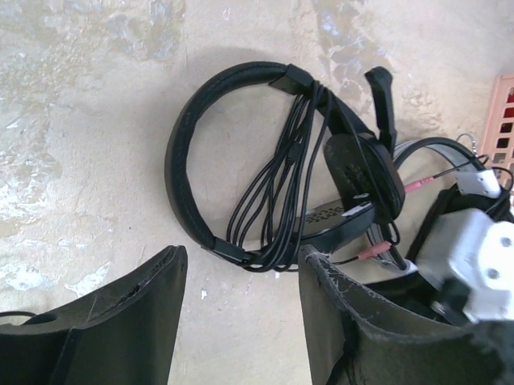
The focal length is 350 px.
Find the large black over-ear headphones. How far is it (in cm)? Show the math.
Position in the image: (324, 227)
Edges: (270, 62), (293, 262)
Size in pixels = √((293 - 270)² + (262 - 62)²) = 201 px
Real size ≈ 14.9 cm
Distance = focal length · real size / size in pixels = 350 · 14.9 / 201 = 25.9 cm
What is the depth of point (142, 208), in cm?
25.3
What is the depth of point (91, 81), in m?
0.23
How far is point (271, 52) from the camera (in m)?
0.29
